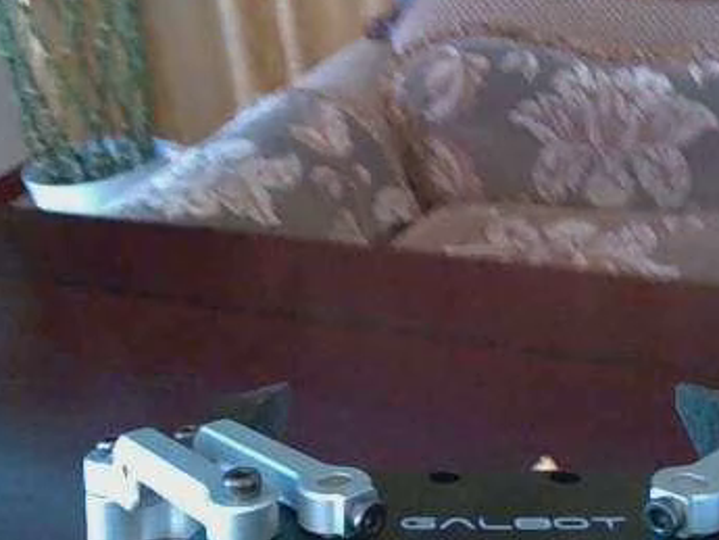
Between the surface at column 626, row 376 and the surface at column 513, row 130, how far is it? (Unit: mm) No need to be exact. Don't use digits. one thousand nineteen millimetres
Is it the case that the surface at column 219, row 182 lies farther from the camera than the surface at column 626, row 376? yes
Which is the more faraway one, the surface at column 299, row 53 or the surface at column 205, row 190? the surface at column 299, row 53
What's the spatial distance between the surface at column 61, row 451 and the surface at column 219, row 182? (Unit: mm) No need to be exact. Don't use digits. seven hundred ninety-nine millimetres
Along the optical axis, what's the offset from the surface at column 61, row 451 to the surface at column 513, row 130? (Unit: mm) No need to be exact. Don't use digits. nine hundred fifty-four millimetres
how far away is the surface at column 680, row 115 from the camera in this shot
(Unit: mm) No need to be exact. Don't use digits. one thousand two hundred twenty-five millimetres
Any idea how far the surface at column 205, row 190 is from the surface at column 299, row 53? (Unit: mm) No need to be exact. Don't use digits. one thousand three hundred thirty-five millimetres
